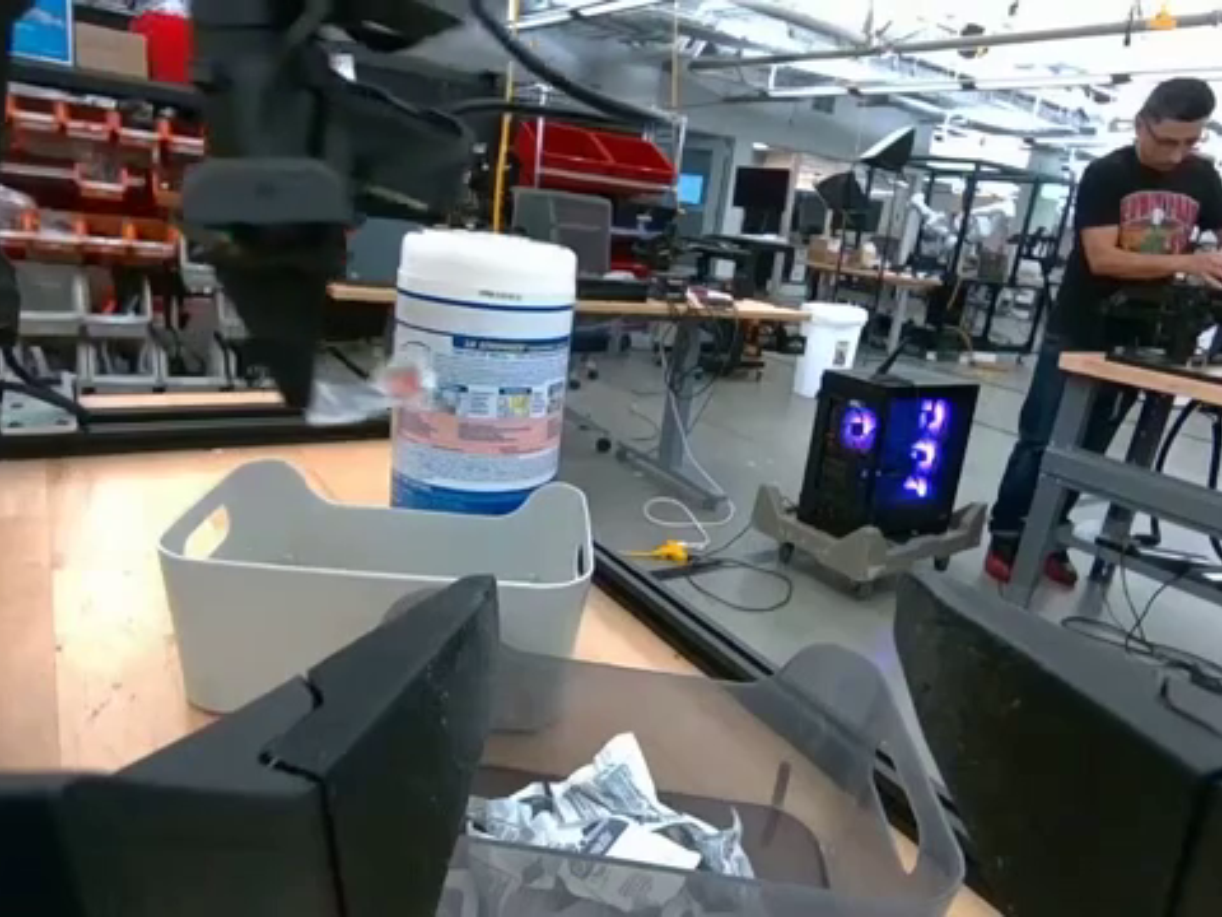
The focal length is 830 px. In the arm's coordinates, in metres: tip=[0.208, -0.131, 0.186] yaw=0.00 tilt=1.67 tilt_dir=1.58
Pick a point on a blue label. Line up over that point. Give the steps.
Blue label: at (484, 370)
Where the gripper would land: below the picture
Error right in the picture ~ -0.082 m
Error up in the picture ~ 0.388 m
Picture right, in the arm's axes = (cos(yaw), sin(yaw)) = (cos(0.00), sin(0.00)) = (1.000, 0.000)
Picture up, in the arm's axes = (-sin(yaw), cos(yaw)) = (0.000, 1.000)
Move = error right * picture right + error up * picture up = -0.082 * (1.000, 0.000) + 0.388 * (0.000, 1.000) = (-0.082, 0.388) m
Goal = tip + move = (0.208, -0.131) + (-0.082, 0.388) = (0.126, 0.257) m
Distance to move = sqrt((-0.082)**2 + 0.388**2) = 0.397 m
Lined up to begin with (within 0.02 m)? 0.397 >= 0.02, so no
